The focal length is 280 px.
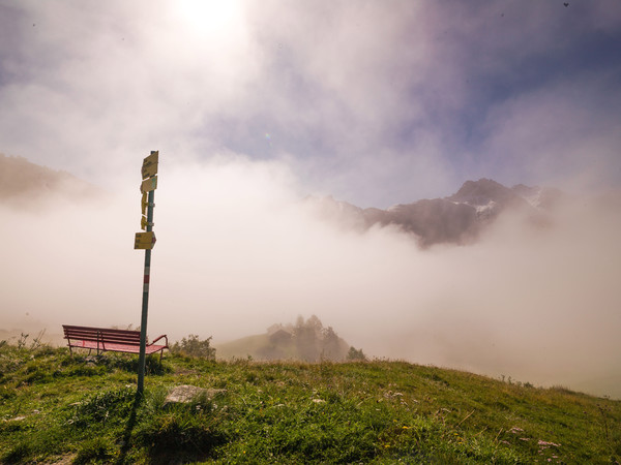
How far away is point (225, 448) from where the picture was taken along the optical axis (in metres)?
5.10

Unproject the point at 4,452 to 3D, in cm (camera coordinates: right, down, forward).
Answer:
(-564, 405, 509)

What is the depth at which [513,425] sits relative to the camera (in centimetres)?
902

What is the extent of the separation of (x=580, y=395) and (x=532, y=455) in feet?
77.1

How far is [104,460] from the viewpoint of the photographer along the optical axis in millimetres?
4938

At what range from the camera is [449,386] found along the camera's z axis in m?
13.4

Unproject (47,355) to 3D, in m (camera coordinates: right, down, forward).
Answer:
(-10.58, 4.97, 11.09)

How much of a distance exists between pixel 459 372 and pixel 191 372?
638 inches

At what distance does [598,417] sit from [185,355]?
62.8 ft

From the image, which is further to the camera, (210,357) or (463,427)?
(210,357)

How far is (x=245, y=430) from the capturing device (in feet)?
18.3

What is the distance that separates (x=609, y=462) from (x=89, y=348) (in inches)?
683

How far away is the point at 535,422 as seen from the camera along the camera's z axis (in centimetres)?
1053

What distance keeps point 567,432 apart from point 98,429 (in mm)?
14479

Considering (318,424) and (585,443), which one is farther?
(585,443)

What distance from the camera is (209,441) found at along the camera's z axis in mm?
5234

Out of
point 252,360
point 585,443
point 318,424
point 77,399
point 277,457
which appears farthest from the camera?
point 252,360

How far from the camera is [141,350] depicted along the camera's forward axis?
675 centimetres

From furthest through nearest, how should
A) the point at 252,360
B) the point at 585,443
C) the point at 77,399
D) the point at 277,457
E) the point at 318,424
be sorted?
the point at 252,360
the point at 585,443
the point at 77,399
the point at 318,424
the point at 277,457

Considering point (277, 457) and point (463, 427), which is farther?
point (463, 427)

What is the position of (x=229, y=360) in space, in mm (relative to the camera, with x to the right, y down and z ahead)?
(-3939, 6196, 13391)

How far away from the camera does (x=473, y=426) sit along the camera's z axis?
7930 mm

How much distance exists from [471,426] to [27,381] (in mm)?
13924
